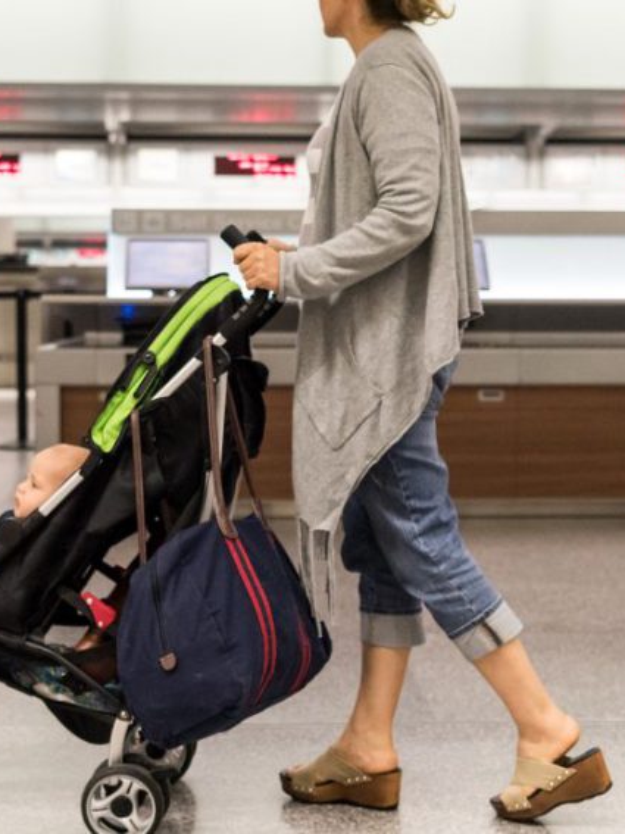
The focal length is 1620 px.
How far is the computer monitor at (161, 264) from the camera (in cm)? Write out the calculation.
Opposite edges: (123, 264), (209, 264)
True size ≈ 36.5 cm
Apparent size = 209 − 123 = 86 px
Distance from the camera = focal length × true size / apparent size = 1620 × 36.5 / 86 = 687.6 cm
